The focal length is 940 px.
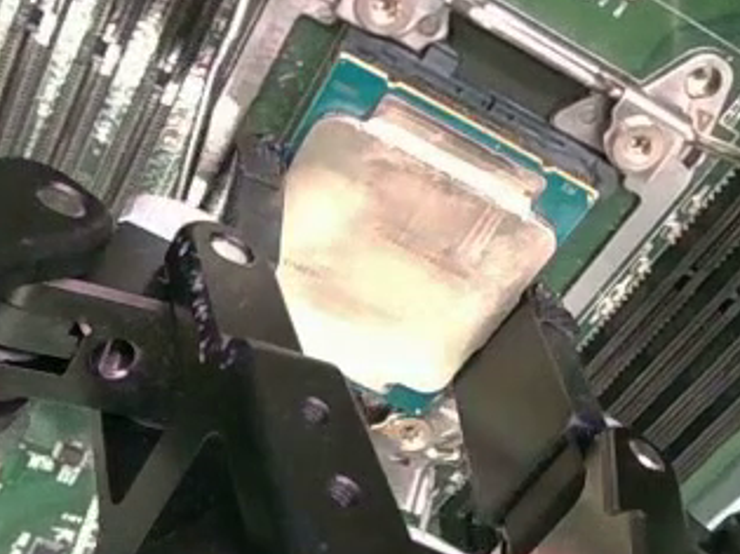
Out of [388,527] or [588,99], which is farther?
[588,99]

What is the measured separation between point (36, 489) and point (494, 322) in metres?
0.109

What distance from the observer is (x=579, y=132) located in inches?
6.00

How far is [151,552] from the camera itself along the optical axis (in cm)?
7.3

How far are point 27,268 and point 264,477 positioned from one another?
1.42 inches

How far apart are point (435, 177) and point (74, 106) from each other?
0.059 metres

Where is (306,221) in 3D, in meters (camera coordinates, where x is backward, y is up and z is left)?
(-0.142, 0.008, 0.010)

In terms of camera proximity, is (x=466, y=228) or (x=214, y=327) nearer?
(x=214, y=327)

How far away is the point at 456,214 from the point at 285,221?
26mm

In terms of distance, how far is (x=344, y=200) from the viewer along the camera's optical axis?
0.140m

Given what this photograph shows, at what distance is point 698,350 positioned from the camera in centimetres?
17.8

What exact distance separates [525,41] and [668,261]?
0.054 metres

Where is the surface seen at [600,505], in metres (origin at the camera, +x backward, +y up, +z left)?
(-0.109, -0.027, -0.027)

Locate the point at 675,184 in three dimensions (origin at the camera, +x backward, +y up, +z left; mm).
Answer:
(-158, 15, -51)

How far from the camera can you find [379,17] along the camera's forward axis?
0.138m

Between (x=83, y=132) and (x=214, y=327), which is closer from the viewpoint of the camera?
(x=214, y=327)

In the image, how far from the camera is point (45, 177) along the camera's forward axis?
0.352ft

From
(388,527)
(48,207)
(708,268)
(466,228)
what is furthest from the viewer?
(708,268)

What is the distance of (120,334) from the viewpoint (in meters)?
0.102

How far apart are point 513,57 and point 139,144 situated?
6.1 cm

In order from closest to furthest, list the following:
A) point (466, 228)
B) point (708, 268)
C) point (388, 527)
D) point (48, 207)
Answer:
point (388, 527), point (48, 207), point (466, 228), point (708, 268)

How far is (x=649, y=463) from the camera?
11.9 cm

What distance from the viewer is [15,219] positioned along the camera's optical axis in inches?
3.80
